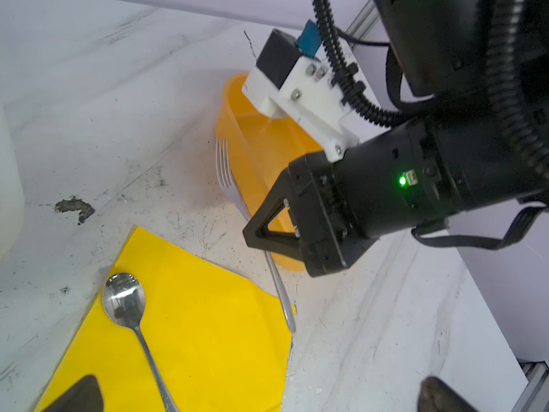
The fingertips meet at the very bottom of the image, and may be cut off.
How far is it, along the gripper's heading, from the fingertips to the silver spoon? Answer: About 6.4 inches.
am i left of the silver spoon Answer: No.
